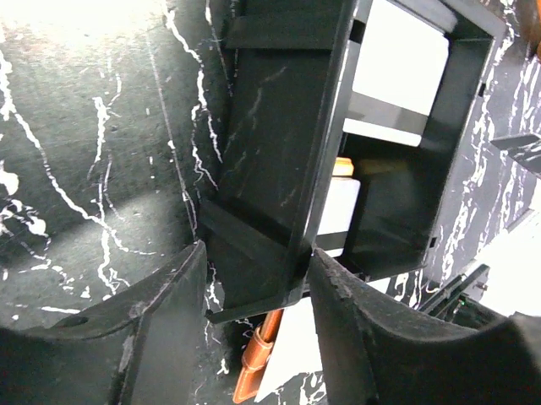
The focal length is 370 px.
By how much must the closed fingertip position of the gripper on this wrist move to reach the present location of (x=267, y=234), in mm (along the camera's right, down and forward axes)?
(5, -5, 9)

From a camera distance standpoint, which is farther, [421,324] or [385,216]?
[385,216]

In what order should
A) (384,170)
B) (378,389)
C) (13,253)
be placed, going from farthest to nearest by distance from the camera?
(384,170) → (13,253) → (378,389)

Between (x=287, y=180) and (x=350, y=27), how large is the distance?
0.201 ft

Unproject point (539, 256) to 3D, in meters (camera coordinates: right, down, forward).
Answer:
(0.502, 0.100, 0.686)

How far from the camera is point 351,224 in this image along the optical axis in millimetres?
255

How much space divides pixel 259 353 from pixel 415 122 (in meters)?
0.170

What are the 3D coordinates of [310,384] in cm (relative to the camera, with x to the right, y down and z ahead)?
(3.8, 17.3, 34.5)

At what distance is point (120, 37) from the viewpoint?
149 millimetres

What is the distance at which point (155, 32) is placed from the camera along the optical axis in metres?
0.158

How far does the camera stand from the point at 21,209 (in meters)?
0.146

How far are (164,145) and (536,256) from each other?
2.512ft

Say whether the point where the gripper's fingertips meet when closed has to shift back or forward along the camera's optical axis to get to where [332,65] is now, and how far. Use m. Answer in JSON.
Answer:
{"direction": "back", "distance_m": 0.021}

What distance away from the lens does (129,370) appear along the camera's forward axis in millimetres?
62

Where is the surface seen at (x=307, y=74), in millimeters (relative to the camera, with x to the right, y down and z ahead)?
(14, -50, 144)

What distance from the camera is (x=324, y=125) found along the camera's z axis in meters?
0.132

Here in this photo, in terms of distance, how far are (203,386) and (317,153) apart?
19.7 cm

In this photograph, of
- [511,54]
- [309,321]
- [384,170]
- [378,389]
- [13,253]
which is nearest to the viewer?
[378,389]

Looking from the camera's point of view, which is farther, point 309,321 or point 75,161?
point 309,321

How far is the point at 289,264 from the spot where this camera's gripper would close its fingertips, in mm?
16

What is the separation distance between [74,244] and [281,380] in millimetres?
194

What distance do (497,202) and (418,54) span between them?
0.418m

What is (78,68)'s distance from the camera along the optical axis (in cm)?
14.3

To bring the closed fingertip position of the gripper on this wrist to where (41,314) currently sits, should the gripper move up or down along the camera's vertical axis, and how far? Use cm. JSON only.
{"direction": "down", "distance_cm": 3.3}

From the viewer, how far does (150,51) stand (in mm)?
159

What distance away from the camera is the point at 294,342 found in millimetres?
276
